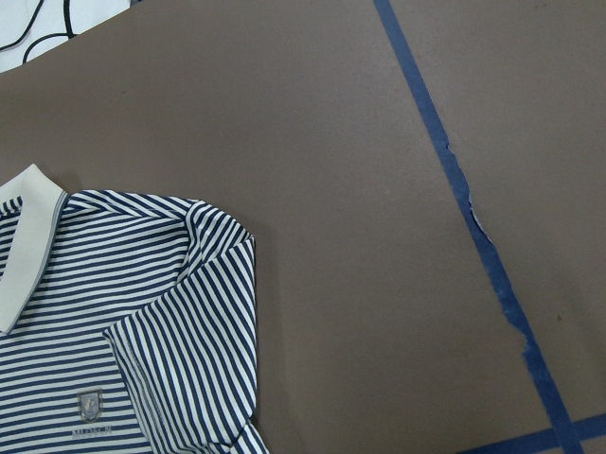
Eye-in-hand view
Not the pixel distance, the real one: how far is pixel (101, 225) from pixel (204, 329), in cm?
Around 12.2 cm, point to point.
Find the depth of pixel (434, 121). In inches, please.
The depth is 11.4 in.
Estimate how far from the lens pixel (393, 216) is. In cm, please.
Roughly 28.4 cm.
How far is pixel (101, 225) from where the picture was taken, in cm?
Roughly 33.9 cm from the viewpoint.
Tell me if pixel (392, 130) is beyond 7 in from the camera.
yes
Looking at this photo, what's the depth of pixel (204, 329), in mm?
Estimated at 295 mm.
